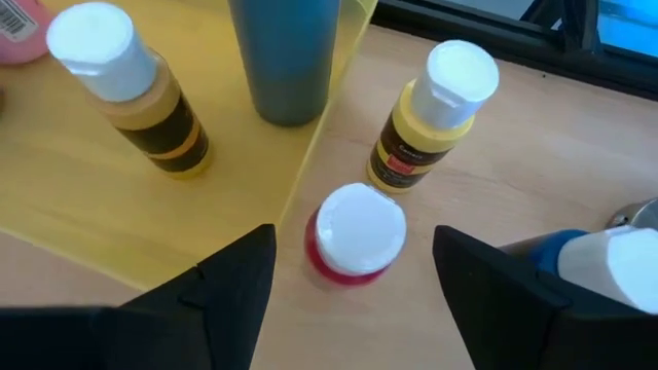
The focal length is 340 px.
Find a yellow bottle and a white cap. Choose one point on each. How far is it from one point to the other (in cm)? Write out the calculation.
Yellow bottle: pixel (442, 99), depth ≈ 12.0 cm
White cap: pixel (93, 37), depth ≈ 11.0 cm
Difference across the image ≈ 12.0 cm
Depth difference = 12.0 − 11.0 = 1.0 cm
Total distance = √(difference across the image² + depth difference²) = √(12.0² + 1.0²) = 12.0 cm
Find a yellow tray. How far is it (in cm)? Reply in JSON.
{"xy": [136, 222], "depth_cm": 19.0}
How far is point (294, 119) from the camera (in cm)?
20.8
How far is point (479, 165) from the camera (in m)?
0.218
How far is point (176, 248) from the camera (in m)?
0.187
